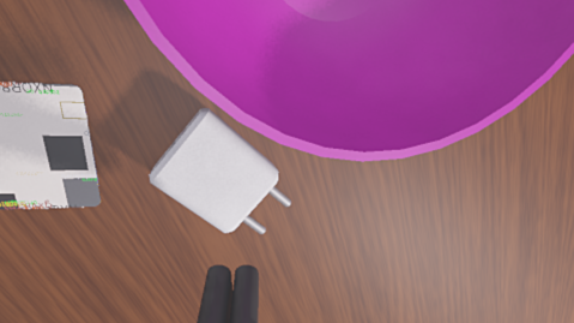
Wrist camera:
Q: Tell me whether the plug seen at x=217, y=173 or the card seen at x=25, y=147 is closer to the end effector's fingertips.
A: The plug.
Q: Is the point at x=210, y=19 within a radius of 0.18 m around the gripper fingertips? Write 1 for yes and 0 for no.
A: 1
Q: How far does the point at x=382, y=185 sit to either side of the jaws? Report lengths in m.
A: 0.078 m to the right.
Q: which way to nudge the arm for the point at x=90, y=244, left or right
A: Left.
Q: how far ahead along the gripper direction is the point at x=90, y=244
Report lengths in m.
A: 0.038 m.
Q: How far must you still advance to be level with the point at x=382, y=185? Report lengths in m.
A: 0.070 m.
